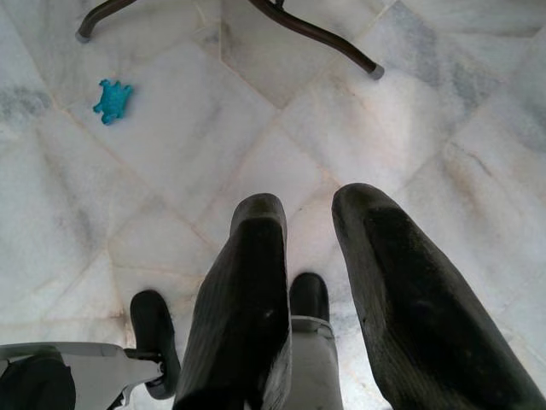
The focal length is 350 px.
The range from the camera to the surface at (177, 193) is 67.5cm.
Measured from the camera, the surface at (233, 22) is 70.7cm away.
The depth at the surface at (366, 43) is 68.6cm.
Relative to the camera, the surface at (537, 93) sits at a depth of 65.7cm.
Of the surface at (59, 105) and the surface at (109, 375), the more remote from the camera is the surface at (59, 105).
